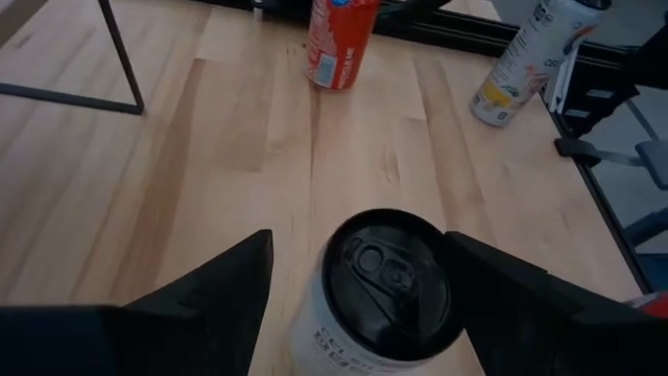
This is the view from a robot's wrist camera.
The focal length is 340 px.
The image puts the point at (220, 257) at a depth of 8 cm.
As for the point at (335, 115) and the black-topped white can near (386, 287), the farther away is the point at (335, 115).
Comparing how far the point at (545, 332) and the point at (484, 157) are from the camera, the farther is the point at (484, 157).
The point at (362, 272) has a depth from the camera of 12 cm.
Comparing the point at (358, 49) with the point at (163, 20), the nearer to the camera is the point at (358, 49).
